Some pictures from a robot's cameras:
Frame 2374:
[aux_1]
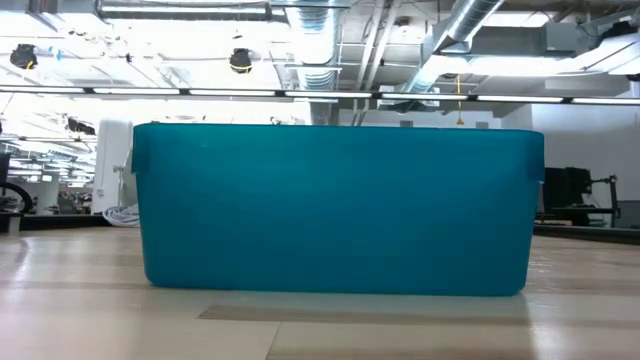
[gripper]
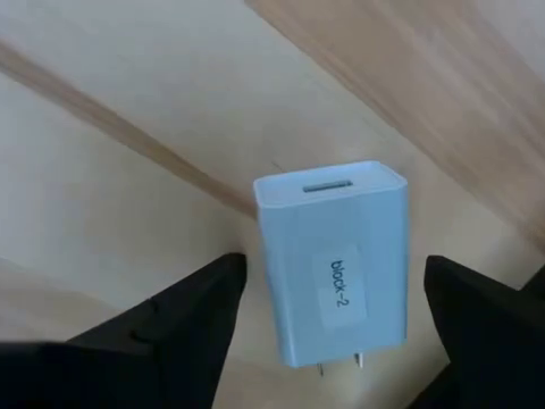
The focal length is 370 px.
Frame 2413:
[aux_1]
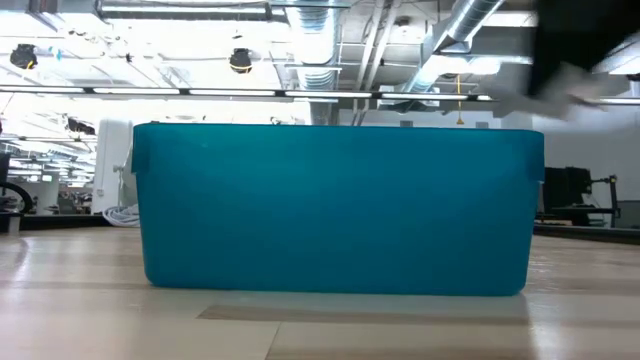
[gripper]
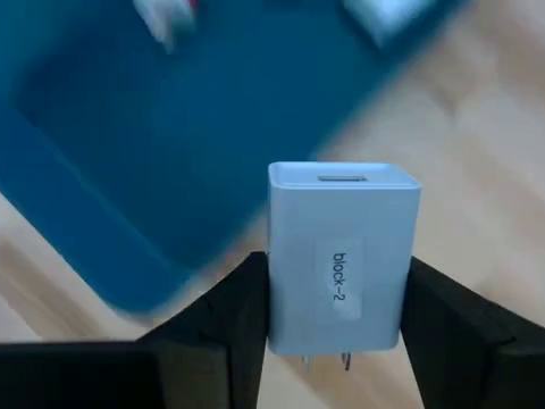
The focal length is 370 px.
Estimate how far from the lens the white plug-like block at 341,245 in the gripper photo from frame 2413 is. 3.4 inches
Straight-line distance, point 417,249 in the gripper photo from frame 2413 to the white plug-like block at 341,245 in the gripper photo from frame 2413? 5.5 inches
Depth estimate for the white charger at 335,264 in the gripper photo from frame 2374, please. 3.3 inches
